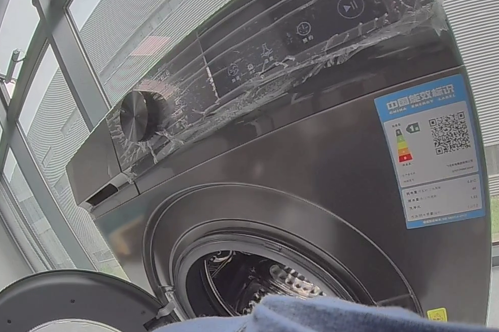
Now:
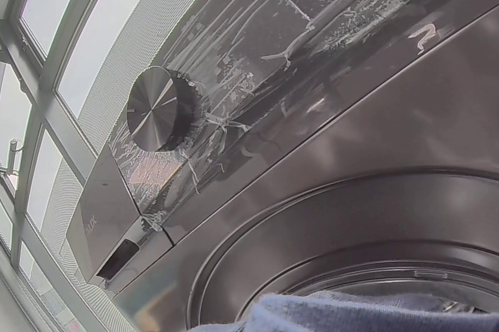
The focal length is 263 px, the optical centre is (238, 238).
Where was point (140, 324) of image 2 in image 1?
[113, 244]
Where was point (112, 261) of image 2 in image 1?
[98, 195]
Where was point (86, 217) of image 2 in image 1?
[83, 159]
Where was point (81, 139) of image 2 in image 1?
[81, 57]
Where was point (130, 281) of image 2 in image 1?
[108, 209]
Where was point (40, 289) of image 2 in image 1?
[20, 195]
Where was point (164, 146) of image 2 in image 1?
[139, 140]
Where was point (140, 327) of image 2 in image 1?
[113, 248]
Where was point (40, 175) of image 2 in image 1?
[36, 86]
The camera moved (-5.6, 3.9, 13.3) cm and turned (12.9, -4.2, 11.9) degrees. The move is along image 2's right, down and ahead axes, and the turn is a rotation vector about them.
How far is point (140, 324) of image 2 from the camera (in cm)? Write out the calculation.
In image 1: (113, 244)
Lens distortion: too large to triangulate
Depth by eye ~ 35.2 cm
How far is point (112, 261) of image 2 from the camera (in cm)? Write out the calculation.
In image 1: (98, 195)
Lens distortion: too large to triangulate
Depth by eye ~ 29.3 cm
